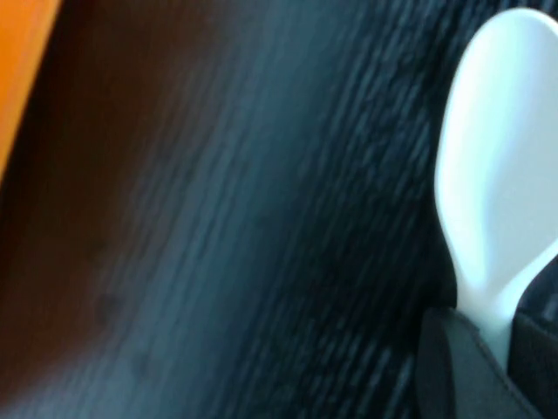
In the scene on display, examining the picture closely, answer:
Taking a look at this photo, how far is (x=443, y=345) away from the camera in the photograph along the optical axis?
0.311ft

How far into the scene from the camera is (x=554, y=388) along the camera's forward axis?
9.4 cm

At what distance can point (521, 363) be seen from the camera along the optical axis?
0.105 metres

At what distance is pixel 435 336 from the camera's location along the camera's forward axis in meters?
0.101

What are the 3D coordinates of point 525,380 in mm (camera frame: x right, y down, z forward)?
(48, 32, 103)

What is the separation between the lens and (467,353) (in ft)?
0.298

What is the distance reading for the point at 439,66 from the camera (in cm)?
12.8

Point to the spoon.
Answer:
(498,174)

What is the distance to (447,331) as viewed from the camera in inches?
3.86

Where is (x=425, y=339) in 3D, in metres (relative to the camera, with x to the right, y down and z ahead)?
(0.031, 0.025, 0.109)

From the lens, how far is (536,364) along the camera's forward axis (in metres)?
0.099
